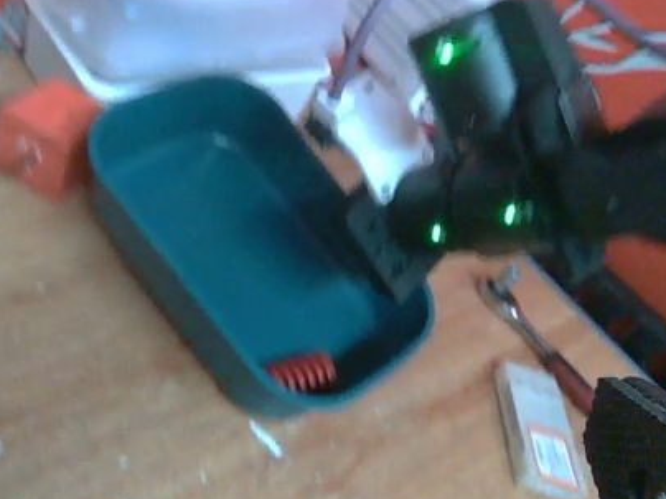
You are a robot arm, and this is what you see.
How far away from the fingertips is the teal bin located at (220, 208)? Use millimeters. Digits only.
410
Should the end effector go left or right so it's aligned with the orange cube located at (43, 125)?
left
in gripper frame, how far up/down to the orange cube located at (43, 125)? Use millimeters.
down by 84
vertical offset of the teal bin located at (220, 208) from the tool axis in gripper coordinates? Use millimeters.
down by 163
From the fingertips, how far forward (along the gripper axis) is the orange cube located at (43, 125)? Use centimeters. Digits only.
34.6
